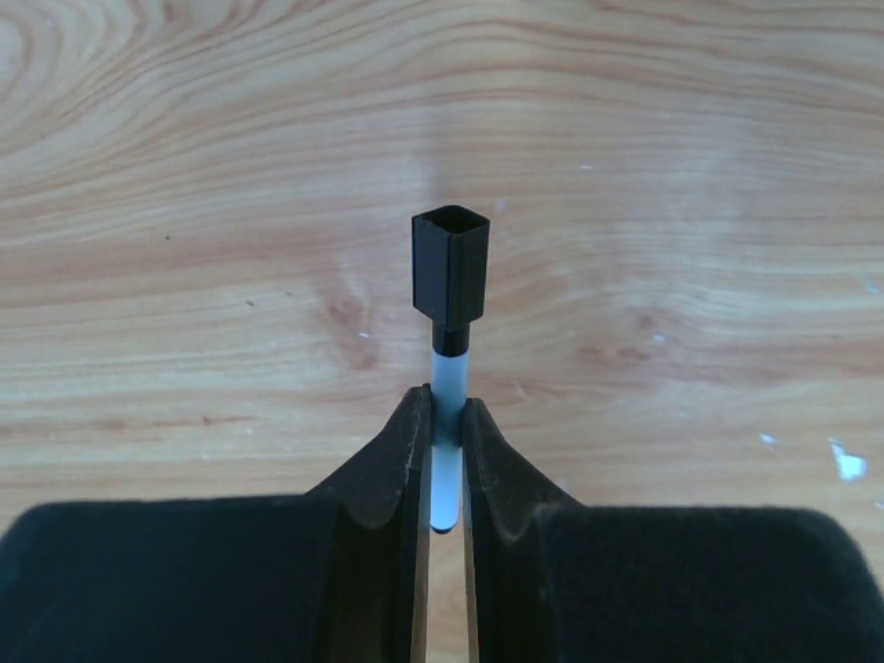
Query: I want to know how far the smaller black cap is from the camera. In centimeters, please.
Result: Roughly 10.5 cm.
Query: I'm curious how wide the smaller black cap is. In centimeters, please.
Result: Roughly 1.5 cm.
